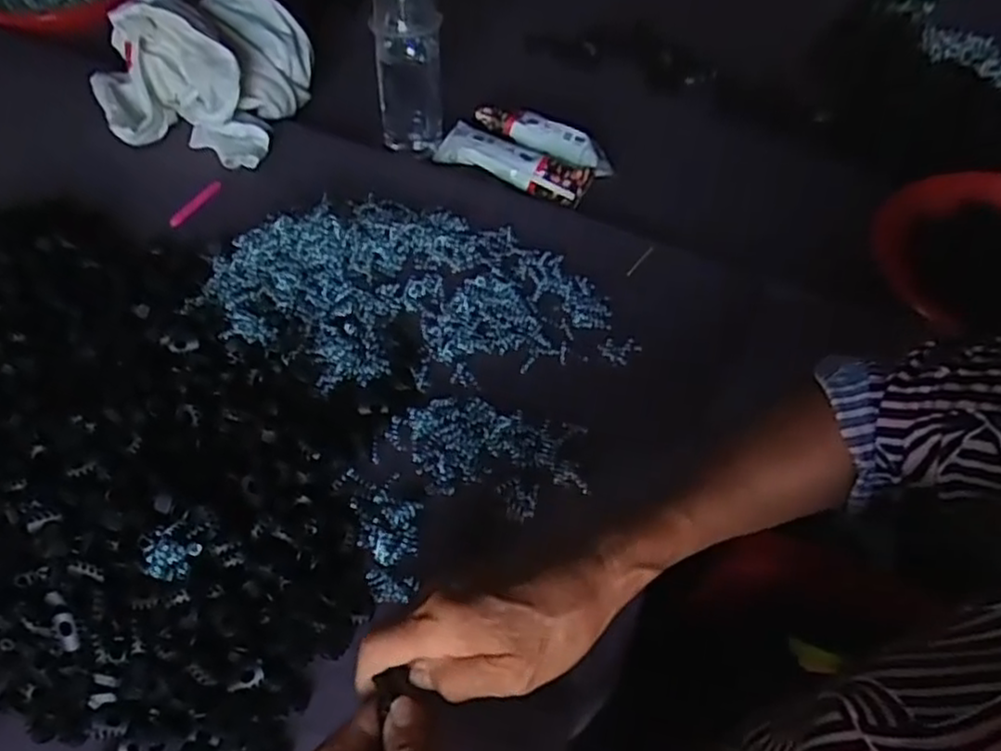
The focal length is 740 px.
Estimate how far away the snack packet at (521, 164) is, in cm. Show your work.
Opposite edges: (441, 140), (586, 188)
True size: about 14.3 cm
Apparent size = sqrt((586 - 441)^2 + (188 - 140)^2) = 153 px
Depth = focal length * true size / apparent size = 740 * 14.3 / 153 = 69.2 cm
